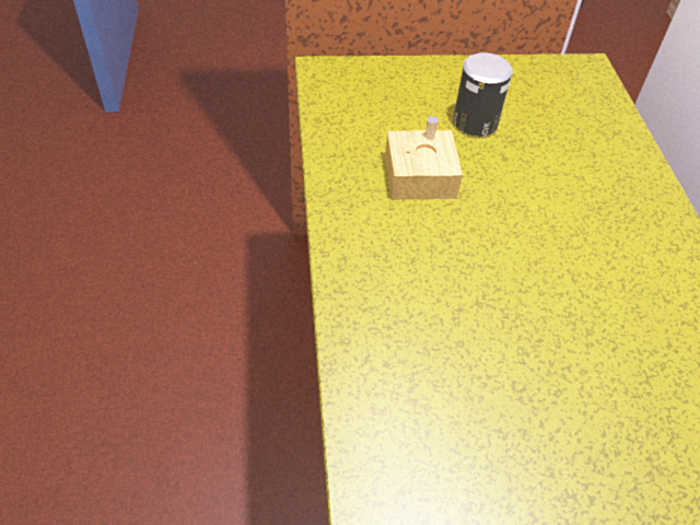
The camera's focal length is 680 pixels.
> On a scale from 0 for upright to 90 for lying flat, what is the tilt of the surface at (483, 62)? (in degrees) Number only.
90
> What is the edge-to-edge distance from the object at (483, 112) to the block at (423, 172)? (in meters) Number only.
0.06
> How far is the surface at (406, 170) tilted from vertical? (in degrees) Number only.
88
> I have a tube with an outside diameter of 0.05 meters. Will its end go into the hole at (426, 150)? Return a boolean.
false
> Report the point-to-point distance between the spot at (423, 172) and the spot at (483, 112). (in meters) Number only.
0.17
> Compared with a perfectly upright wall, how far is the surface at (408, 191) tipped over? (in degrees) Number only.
0
